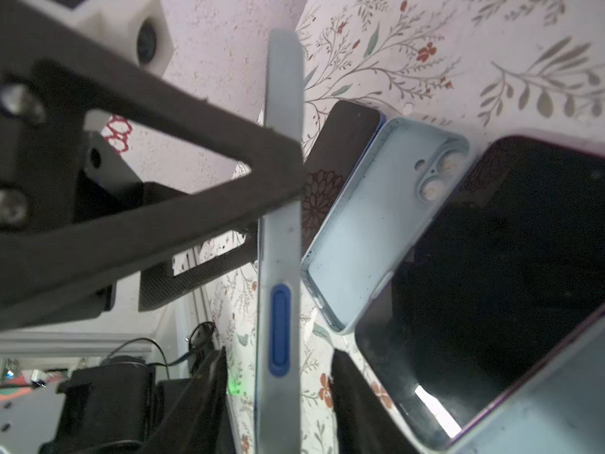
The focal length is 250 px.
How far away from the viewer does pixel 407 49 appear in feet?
0.696

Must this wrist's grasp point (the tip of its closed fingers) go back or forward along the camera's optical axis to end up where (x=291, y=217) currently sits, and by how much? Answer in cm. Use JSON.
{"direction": "back", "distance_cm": 2.3}

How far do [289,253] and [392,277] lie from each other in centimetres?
12.0

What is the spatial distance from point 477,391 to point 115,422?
26.9cm

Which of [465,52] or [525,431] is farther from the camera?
[465,52]

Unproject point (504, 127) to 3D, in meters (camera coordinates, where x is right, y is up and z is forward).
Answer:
(0.111, 0.052, 0.150)

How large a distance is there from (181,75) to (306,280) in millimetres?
382

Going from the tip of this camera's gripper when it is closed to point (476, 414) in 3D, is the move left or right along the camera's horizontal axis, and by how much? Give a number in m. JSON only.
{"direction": "right", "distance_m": 0.089}

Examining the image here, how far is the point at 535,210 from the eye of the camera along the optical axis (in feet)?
0.410

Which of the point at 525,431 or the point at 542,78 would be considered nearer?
the point at 525,431

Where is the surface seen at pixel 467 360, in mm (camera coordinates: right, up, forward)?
(79, -60, 132)

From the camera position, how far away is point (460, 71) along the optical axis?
6.90 inches

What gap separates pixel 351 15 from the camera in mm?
281

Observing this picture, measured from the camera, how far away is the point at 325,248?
0.749 ft

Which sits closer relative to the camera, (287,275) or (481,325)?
(287,275)

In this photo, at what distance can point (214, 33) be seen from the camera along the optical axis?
391mm

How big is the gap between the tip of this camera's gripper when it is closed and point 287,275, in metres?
0.045

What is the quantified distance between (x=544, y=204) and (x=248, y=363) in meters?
0.274

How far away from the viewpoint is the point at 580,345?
11.0 cm

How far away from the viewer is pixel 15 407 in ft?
0.652

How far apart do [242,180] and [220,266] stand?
83mm

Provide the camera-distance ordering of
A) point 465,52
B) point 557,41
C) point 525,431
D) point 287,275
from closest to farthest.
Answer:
point 287,275 < point 525,431 < point 557,41 < point 465,52

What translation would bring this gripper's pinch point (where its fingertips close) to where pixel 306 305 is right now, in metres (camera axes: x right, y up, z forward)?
(0.012, -0.019, 0.140)

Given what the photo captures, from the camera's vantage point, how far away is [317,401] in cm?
20.1

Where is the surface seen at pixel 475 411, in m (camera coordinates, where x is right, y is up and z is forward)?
(0.079, -0.080, 0.127)

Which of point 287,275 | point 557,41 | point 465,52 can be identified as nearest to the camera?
point 287,275

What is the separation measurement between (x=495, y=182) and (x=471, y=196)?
1.2 centimetres
